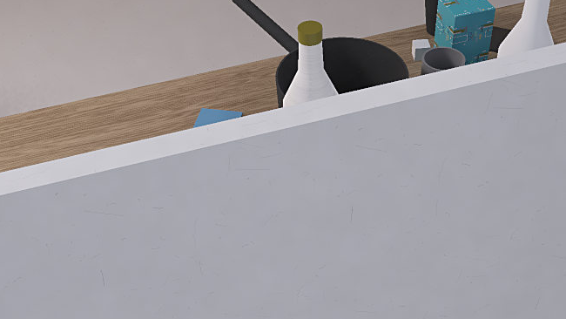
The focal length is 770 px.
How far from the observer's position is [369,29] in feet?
8.32

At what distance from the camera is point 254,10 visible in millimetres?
1273

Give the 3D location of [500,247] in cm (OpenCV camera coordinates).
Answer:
(17.1, 7.0, 61.9)

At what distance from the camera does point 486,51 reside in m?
1.29

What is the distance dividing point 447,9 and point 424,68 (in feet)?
0.40

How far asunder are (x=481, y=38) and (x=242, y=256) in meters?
0.86

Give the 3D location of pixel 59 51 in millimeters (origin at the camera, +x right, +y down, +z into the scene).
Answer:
(-749, -360, 2531)

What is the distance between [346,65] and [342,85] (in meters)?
0.04

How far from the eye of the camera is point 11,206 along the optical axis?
445 mm

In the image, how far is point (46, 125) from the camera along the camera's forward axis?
1294 mm

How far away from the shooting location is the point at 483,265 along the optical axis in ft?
2.06

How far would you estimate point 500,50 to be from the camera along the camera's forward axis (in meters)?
1.06

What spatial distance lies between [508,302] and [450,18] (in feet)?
2.21

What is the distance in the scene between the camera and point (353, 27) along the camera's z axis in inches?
100.35

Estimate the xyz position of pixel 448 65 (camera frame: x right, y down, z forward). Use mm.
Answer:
(265, -150, 1243)

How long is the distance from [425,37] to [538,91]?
0.94m

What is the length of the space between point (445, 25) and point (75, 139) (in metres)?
0.64

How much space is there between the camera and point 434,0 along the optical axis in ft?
4.50
